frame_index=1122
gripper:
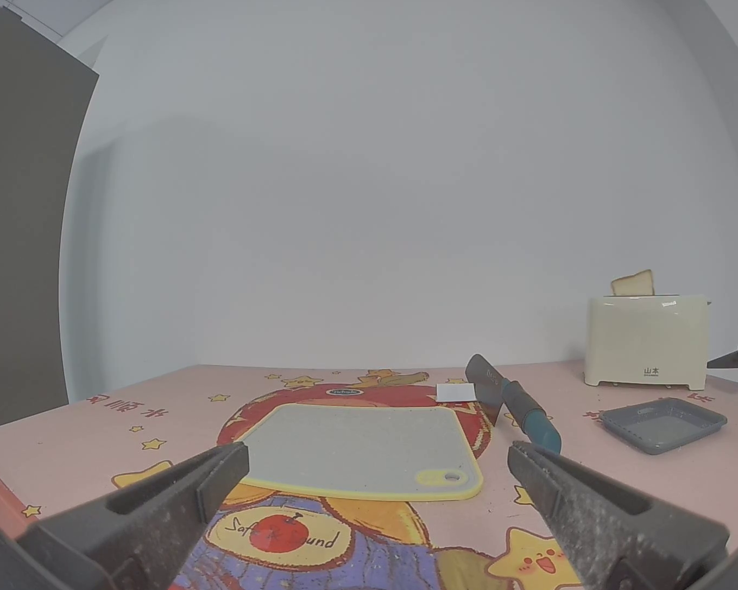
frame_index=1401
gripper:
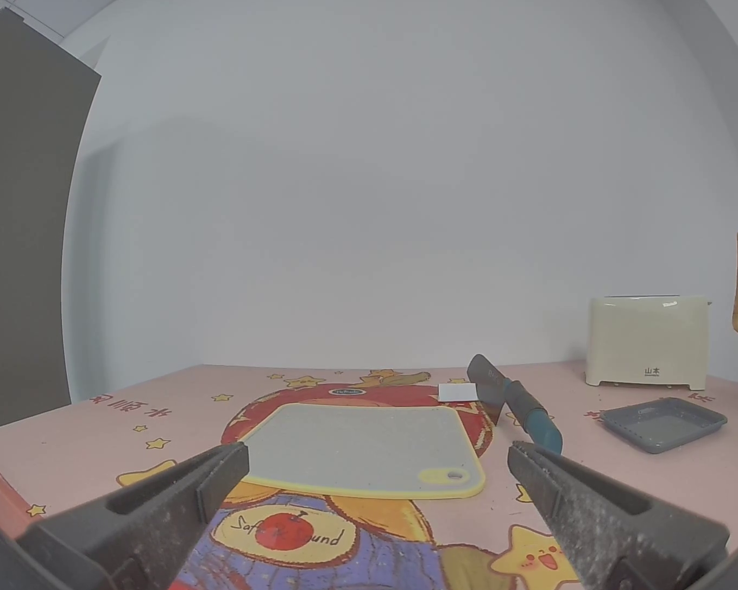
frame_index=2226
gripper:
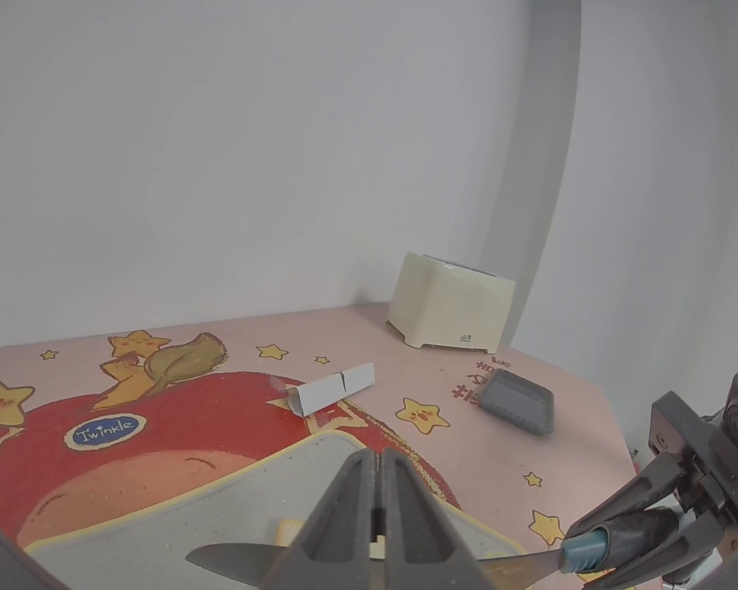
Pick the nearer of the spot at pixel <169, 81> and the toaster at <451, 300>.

The spot at pixel <169, 81>

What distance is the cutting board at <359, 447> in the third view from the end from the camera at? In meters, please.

Approx. 0.274 metres

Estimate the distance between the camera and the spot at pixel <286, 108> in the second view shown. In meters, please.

Approx. 0.692 metres

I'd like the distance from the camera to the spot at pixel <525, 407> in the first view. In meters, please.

Approx. 0.233 metres

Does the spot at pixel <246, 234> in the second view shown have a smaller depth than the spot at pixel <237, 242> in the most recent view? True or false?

False

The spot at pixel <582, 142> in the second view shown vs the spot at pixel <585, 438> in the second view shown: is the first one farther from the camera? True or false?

True

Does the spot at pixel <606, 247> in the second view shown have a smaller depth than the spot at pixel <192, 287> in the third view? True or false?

False

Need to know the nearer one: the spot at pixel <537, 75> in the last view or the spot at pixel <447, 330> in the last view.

The spot at pixel <447, 330> in the last view

